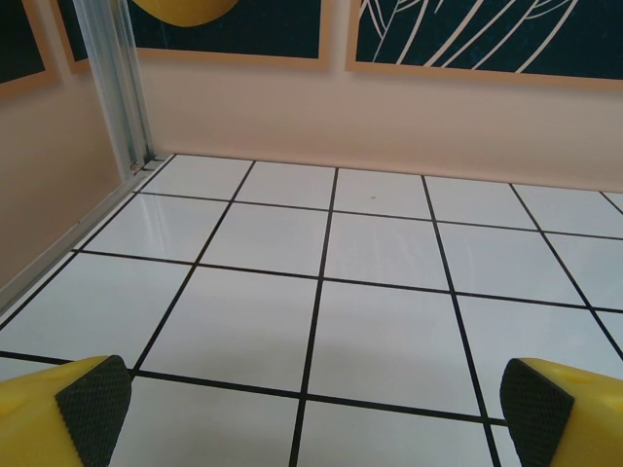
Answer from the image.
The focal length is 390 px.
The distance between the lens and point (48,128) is 37.0 cm.
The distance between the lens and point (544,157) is 46.0 cm.
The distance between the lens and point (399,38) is 41.1 cm.
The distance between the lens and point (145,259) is 30.8 cm.
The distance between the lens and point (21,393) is 7.4 cm.
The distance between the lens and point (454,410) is 21.1 cm.
